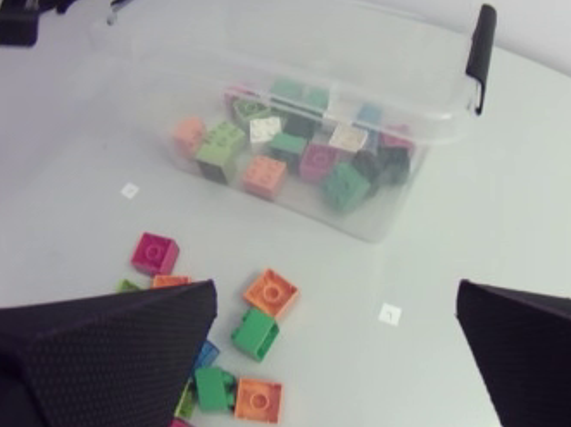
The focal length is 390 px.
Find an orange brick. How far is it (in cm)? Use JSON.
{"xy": [271, 295], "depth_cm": 29.6}
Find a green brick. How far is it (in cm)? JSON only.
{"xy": [256, 333], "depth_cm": 25.9}
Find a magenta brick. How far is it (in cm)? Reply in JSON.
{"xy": [156, 252], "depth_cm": 30.8}
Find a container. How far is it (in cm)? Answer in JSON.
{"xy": [306, 78], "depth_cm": 19.7}
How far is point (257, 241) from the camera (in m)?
0.338
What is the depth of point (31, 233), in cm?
32.4
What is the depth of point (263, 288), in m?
0.299
